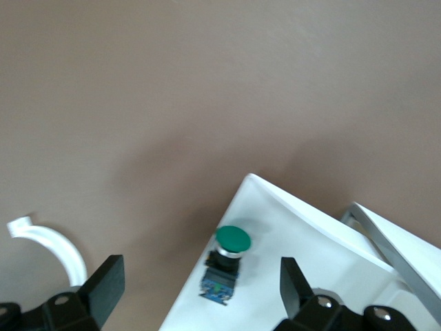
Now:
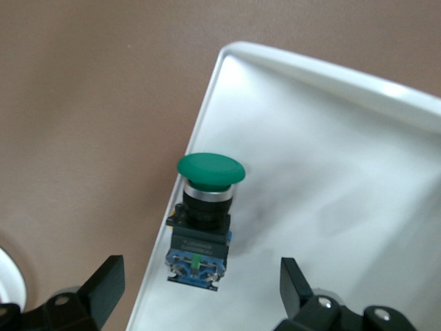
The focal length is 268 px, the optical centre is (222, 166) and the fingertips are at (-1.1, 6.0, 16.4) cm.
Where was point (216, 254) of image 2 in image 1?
[229, 285]
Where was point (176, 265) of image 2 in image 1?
[204, 287]
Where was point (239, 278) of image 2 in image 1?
[241, 299]
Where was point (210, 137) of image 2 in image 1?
[236, 218]
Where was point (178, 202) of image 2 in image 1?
[211, 251]
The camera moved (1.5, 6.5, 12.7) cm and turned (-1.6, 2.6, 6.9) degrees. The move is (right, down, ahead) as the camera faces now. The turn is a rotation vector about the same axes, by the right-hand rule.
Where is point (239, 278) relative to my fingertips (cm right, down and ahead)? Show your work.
Match in image 1: (241, 299)
Lens distortion: small
Corrected for the turn = (241, 299) rotated by (1.6, -2.6, -6.9) degrees = (244, 287)
Disparity in y = 287 − 278 = 9 px, too small to triangulate
Estimated depth ≈ 21.2 cm
Right of the camera = (x − centre x) × depth ÷ focal length = (239 − 222) × 21.2 ÷ 268 = 1.3 cm
Down from the camera = (y − centre y) × depth ÷ focal length = (278 − 166) × 21.2 ÷ 268 = 8.9 cm
Offset = (right, down, depth) − fingertips = (1.3, 8.9, 21.2) − (-1.1, 6.0, 16.4) = (2.4, 2.9, 4.8) cm
Between the fingers? no
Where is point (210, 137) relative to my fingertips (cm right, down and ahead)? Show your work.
Match in image 1: (236, 218)
Lens distortion: small
Corrected for the turn = (236, 218) rotated by (1.6, -2.6, -6.9) degrees = (229, 209)
Disparity in y = 209 − 137 = 72 px
Pixels from centre = 209 − 166 = 43 px
Depth = (focal length × move down − pixels from centre × move ahead) ÷ disparity = (268 × 6.5 − 43 × 12.7) ÷ 72 = (1742 − 546.1) ÷ 72 = 1195.9 ÷ 72 = 16.6 cm
Right of the camera = (x − centre x) × depth ÷ focal length = (210 − 222) × 16.6 ÷ 268 = -0.7 cm
Down from the camera = (y − centre y) × depth ÷ focal length = (137 − 166) × 16.6 ÷ 268 = -1.8 cm
Offset = (right, down, depth) − fingertips = (-0.7, -1.8, 16.6) − (-1.1, 6.0, 16.4) = (0.4, -7.8, 0.2) cm
Between the fingers? no
